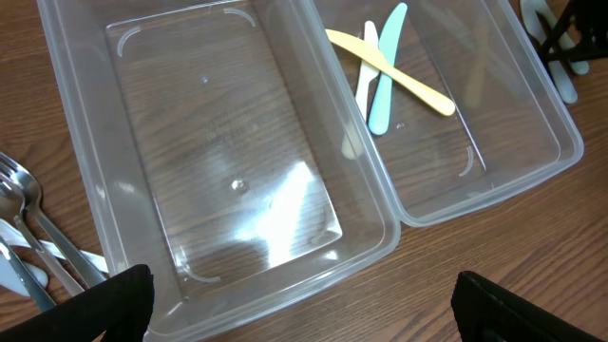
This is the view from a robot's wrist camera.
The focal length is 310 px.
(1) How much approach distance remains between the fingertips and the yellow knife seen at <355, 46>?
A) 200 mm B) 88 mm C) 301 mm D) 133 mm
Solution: C)
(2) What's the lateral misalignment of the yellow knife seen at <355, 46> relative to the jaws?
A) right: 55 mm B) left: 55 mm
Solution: A)
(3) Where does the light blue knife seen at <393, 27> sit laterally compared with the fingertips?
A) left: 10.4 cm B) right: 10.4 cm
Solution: B)
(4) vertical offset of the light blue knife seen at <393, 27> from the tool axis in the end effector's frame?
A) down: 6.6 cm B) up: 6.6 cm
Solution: B)
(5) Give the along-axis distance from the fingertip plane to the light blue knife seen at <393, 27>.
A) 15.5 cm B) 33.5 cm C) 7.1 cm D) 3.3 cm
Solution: B)
